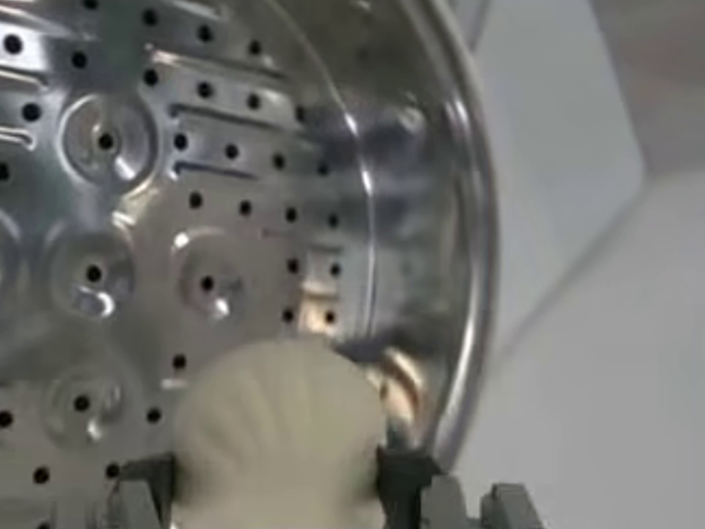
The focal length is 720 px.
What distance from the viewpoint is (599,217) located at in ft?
2.390

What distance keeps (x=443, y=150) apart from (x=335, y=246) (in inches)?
2.63

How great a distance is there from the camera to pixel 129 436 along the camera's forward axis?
28.1cm

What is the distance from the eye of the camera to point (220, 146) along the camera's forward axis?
0.303 meters

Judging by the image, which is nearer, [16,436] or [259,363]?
[259,363]

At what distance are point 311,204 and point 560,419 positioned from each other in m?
0.337

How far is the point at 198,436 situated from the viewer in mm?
210

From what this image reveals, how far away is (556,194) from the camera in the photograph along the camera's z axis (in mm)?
684

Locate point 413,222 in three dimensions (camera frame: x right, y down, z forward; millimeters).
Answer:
(25, -18, 327)

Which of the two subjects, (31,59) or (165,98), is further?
(165,98)

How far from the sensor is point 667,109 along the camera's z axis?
0.901 meters

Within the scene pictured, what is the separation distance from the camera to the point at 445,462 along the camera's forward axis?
0.297 metres

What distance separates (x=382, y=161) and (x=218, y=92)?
0.081 m

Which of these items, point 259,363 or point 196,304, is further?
point 196,304

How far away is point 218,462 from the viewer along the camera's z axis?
20.7cm

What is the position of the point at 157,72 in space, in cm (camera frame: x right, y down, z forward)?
(-7.9, -7.7, 28.4)

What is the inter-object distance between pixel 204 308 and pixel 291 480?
11.2 centimetres

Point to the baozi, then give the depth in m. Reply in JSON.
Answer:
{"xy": [276, 441], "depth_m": 0.211}
